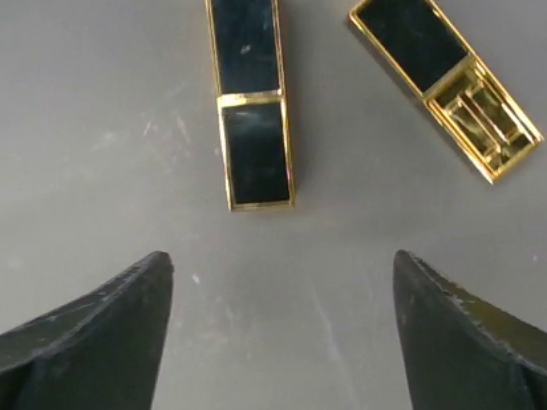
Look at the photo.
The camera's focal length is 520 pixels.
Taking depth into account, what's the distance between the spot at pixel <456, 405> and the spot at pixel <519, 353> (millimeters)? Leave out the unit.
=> 21
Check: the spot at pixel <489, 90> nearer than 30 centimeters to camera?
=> Yes
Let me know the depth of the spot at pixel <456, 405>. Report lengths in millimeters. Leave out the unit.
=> 93
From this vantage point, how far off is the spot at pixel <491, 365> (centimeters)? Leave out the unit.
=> 7.7
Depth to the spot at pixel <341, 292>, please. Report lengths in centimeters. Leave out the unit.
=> 20.5
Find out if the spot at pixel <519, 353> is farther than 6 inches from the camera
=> No
